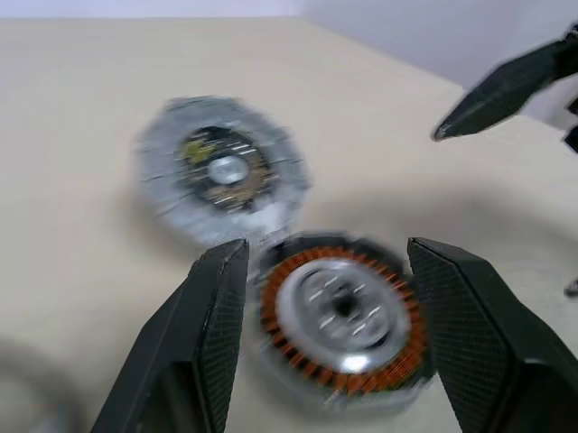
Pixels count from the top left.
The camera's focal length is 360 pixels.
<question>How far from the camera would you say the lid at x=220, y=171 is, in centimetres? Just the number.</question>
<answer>18</answer>
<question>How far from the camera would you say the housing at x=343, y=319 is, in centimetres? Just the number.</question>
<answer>15</answer>
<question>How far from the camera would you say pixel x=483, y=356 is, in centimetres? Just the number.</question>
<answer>7</answer>
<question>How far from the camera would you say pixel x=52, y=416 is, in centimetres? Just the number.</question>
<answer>12</answer>
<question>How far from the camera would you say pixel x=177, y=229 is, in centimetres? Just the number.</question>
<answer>16</answer>
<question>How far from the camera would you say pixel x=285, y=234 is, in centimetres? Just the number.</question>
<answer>18</answer>
